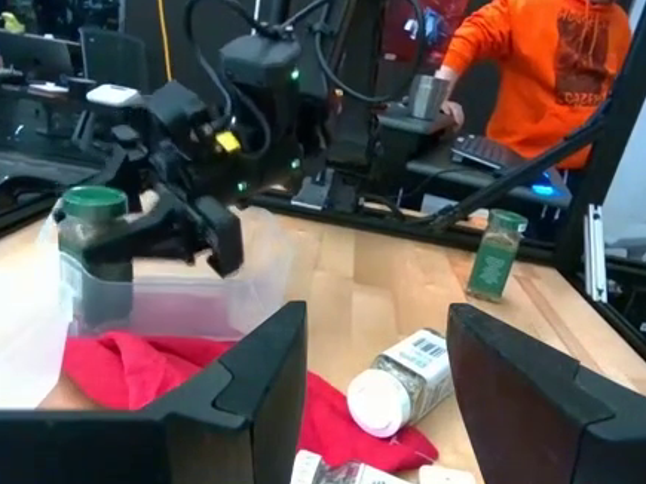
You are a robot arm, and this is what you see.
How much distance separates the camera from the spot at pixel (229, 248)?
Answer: 35.8 cm
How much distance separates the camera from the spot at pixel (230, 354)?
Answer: 7.8 cm
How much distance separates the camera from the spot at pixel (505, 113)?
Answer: 156.5 cm
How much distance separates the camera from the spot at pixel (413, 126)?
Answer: 110.3 cm
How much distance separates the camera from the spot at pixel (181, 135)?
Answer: 35.0 cm
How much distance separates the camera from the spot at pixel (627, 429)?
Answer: 5.5 cm
